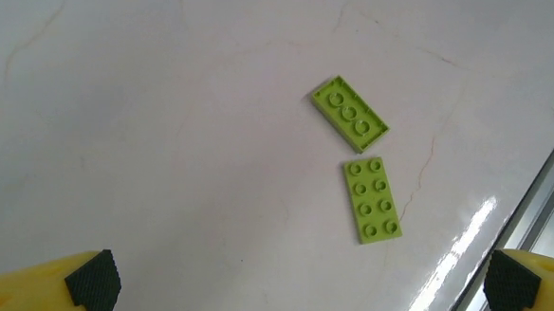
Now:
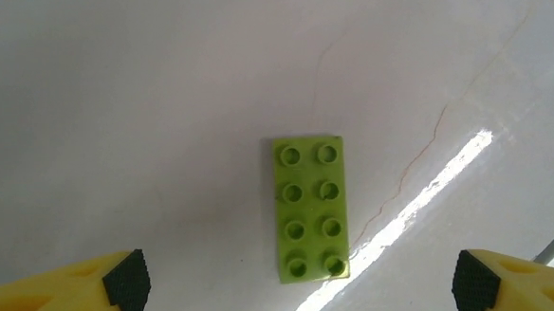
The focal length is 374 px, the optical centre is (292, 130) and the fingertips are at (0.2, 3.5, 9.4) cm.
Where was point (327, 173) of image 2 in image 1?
[378, 176]
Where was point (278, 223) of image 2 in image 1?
[355, 207]
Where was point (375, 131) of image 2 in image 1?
[398, 152]
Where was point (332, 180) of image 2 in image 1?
[381, 179]
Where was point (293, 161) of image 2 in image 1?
[358, 171]
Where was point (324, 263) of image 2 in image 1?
[386, 226]
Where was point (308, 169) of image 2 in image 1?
[367, 175]
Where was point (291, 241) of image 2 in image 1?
[365, 216]
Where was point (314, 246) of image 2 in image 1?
[379, 218]
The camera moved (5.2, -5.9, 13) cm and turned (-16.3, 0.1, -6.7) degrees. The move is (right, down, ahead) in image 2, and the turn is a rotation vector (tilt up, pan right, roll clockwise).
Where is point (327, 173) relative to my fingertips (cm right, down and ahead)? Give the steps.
In image 1: (378, 176)
Lens distortion: small
With the camera's turn undone = (378, 176) rotated by (16.3, -0.1, 6.7) degrees = (378, 79)
Parallax in y = 79 − 173 = -94 px
Pixels from centre = 79 − 130 = -51 px
Depth = (focal length × move down − pixels from centre × move ahead) ÷ parallax = (374 × (-5.9) − (-51) × 13) ÷ (-94) = (-2206.6 − (-663)) ÷ (-94) = -1543.6 ÷ (-94) = 16.4 cm
Right of the camera = (x − centre x) × depth ÷ focal length = (327 − 292) × 16.4 ÷ 374 = 1.5 cm
Down from the camera = (y − centre y) × depth ÷ focal length = (173 − 130) × 16.4 ÷ 374 = 1.9 cm
Offset = (right, down, depth) − fingertips = (1.5, 1.9, 16.4) − (0.2, 3.5, 9.4) = (1.3, -1.6, 7.0) cm
Between the fingers? no
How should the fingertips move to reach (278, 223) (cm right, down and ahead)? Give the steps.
In image 1: (355, 207)
Lens distortion: small
With the camera's turn undone = (355, 207) rotated by (16.3, -0.1, 6.7) degrees = (350, 106)
Parallax in y = 106 − 223 = -117 px
Pixels from centre = 106 − 130 = -24 px
Depth = (focal length × move down − pixels from centre × move ahead) ÷ parallax = (374 × (-5.9) − (-24) × 13) ÷ (-117) = (-2206.6 − (-312)) ÷ (-117) = -1894.6 ÷ (-117) = 16.2 cm
Right of the camera = (x − centre x) × depth ÷ focal length = (278 − 292) × 16.2 ÷ 374 = -0.6 cm
Down from the camera = (y − centre y) × depth ÷ focal length = (223 − 130) × 16.2 ÷ 374 = 4.0 cm
Offset = (right, down, depth) − fingertips = (-0.6, 4.0, 16.2) − (0.2, 3.5, 9.4) = (-0.8, 0.5, 6.8) cm
Between the fingers? no
